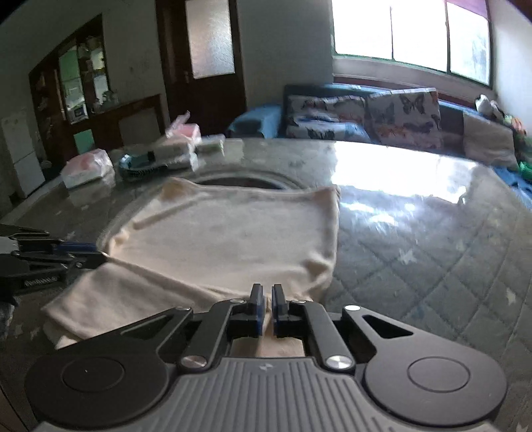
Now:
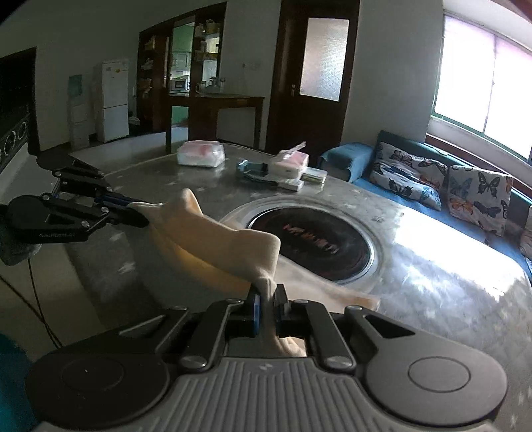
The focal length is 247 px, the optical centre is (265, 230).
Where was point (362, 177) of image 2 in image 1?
[278, 136]
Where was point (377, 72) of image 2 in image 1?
[266, 30]
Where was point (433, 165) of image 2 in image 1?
[349, 101]
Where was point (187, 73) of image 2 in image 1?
[83, 99]
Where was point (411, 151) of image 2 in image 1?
[322, 95]
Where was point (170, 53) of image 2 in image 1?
[61, 83]
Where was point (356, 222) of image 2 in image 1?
[270, 175]
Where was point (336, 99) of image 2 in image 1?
[232, 70]
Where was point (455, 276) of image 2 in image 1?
[418, 197]
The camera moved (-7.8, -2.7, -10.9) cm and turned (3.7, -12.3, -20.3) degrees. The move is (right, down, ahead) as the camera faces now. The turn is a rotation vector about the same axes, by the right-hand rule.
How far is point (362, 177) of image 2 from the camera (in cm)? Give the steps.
Same point in image 1: (278, 136)
Lens distortion: too large to triangulate
Estimated depth ≈ 172.2 cm
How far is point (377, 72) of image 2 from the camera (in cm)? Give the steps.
Same point in image 1: (266, 30)
Lens distortion: too large to triangulate
Estimated depth ≈ 169.8 cm
